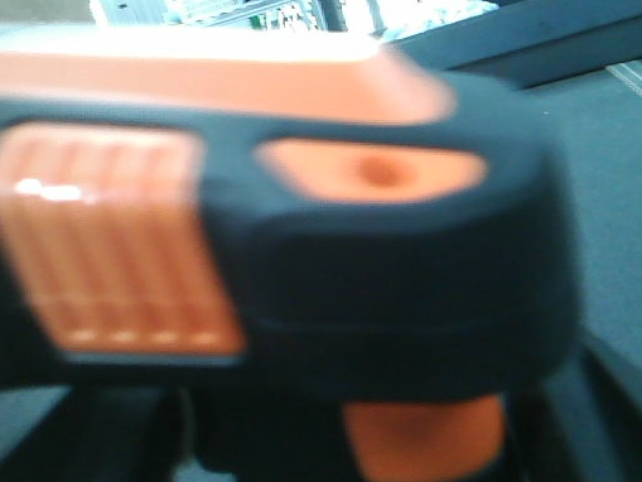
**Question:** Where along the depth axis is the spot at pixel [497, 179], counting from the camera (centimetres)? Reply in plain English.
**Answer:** The spot at pixel [497, 179] has a depth from the camera of 5.6 cm.

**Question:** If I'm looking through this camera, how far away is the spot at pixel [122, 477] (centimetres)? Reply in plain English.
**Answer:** The depth of the spot at pixel [122, 477] is 8.1 cm.

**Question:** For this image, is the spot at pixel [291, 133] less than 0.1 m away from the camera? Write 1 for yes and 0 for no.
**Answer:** 1

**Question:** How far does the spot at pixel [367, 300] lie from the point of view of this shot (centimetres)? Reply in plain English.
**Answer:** The distance between the lens and the spot at pixel [367, 300] is 5.7 cm.

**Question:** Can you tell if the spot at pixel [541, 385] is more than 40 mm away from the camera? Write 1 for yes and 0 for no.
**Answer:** 1

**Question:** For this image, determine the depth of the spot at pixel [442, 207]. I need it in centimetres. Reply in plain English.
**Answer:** From the viewpoint of this photo, the spot at pixel [442, 207] is 5.4 cm away.

